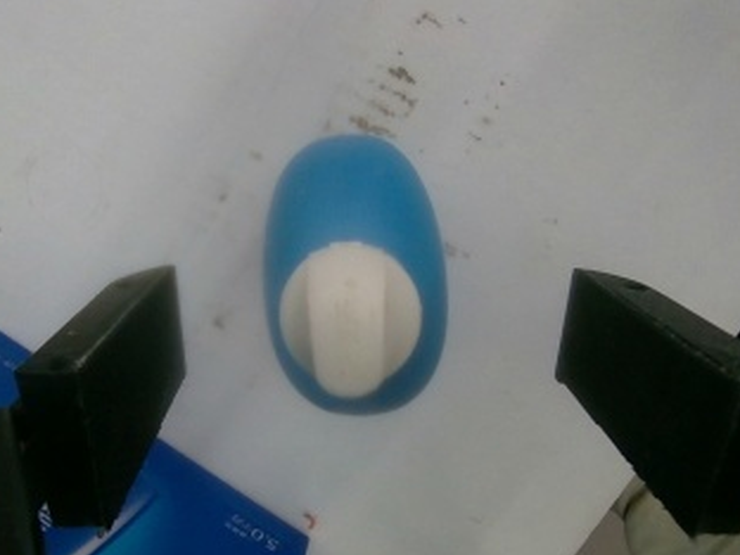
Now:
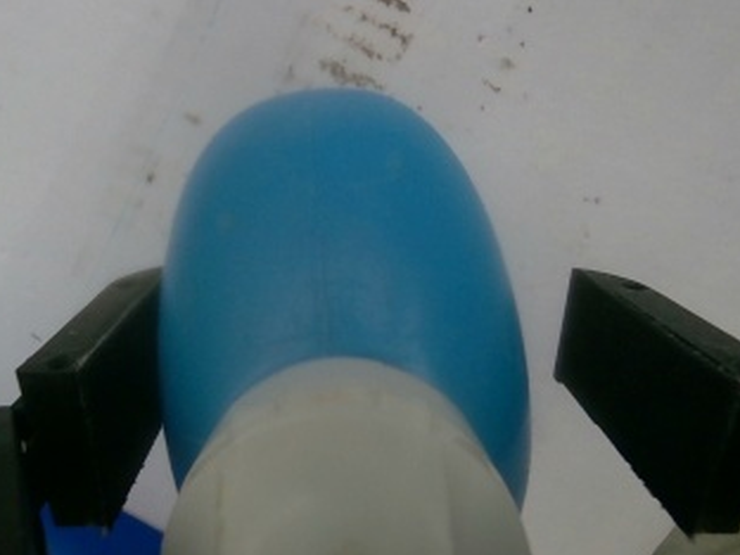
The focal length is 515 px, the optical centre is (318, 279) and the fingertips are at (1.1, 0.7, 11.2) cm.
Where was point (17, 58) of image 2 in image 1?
[134, 110]
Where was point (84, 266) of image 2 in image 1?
[171, 260]
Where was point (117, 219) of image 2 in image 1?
[197, 226]
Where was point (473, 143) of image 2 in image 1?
[461, 177]
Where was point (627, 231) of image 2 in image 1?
[579, 245]
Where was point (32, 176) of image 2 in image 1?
[137, 194]
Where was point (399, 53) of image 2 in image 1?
[407, 112]
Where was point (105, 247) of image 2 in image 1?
[187, 247]
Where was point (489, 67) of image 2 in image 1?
[473, 123]
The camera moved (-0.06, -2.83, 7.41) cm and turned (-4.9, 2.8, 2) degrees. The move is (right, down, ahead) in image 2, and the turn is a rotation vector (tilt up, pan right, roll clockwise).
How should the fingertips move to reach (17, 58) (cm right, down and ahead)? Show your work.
Same point in image 1: (134, 110)
Lens distortion: small
Without the rotation = (134, 110) rotated by (4.9, -2.8, -2) degrees = (92, 63)
Parallax in x = 92 - 17 = 75 px
Pixels from centre = 92 - 318 = -226 px
Depth = (focal length * move right - pixels from centre * move ahead) / parallax = (515 * (-0.06) - (-226) * 7.41) / 75 = (-30.9 - (-1674.66)) / 75 = 1643.76 / 75 = 21.9 cm
Right of the camera = (x - centre x) * depth / focal length = (17 - 318) * 21.9 / 515 = -12.8 cm
Down from the camera = (y - centre y) * depth / focal length = (58 - 279) * 21.9 / 515 = -9.4 cm
Offset = (right, down, depth) - fingertips = (-12.8, -9.4, 21.9) - (1.1, 0.7, 11.2) = (-13.9, -10.1, 10.7) cm
Would the fingertips close on that exact spot? no
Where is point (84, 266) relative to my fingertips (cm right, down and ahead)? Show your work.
Same point in image 1: (171, 260)
Lens distortion: small
Without the rotation = (171, 260) rotated by (4.9, -2.8, -2) degrees = (141, 221)
Parallax in x = 141 - 84 = 57 px
Pixels from centre = 141 - 318 = -177 px
Depth = (focal length * move right - pixels from centre * move ahead) / parallax = (515 * (-0.06) - (-177) * 7.41) / 57 = (-30.9 - (-1311.57)) / 57 = 1280.67 / 57 = 22.5 cm
Right of the camera = (x - centre x) * depth / focal length = (84 - 318) * 22.5 / 515 = -10.2 cm
Down from the camera = (y - centre y) * depth / focal length = (266 - 279) * 22.5 / 515 = -0.6 cm
Offset = (right, down, depth) - fingertips = (-10.2, -0.6, 22.5) - (1.1, 0.7, 11.2) = (-11.3, -1.3, 11.3) cm
Would the fingertips close on that exact spot? no
